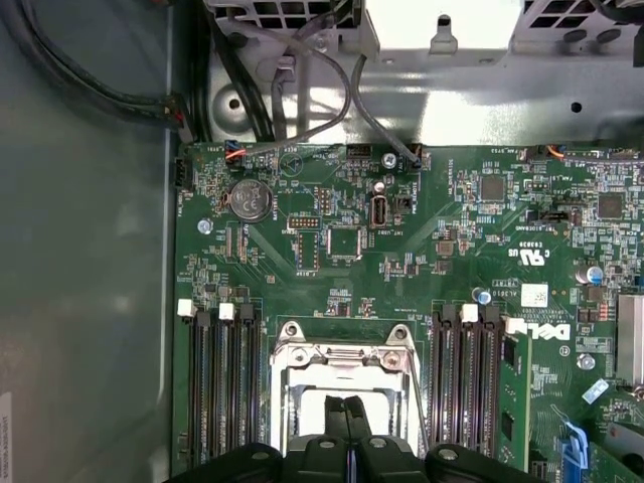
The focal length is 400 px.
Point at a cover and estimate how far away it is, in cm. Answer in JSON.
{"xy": [347, 354], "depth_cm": 19.8}
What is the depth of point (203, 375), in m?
0.206
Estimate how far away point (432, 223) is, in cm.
20.2
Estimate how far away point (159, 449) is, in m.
0.203
